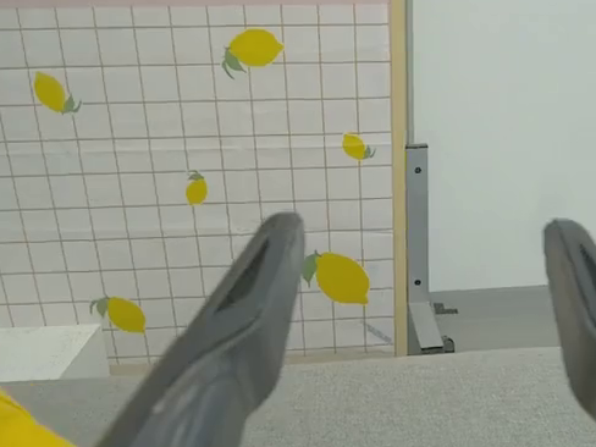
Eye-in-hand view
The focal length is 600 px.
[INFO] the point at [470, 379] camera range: 0.415 m.
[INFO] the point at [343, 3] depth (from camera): 0.793 m.
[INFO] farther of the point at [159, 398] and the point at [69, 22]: The point at [69, 22].
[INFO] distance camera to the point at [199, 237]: 0.931 m.
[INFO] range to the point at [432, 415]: 0.381 m.
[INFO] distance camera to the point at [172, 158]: 0.892 m.
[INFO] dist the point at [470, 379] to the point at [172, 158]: 0.595 m.
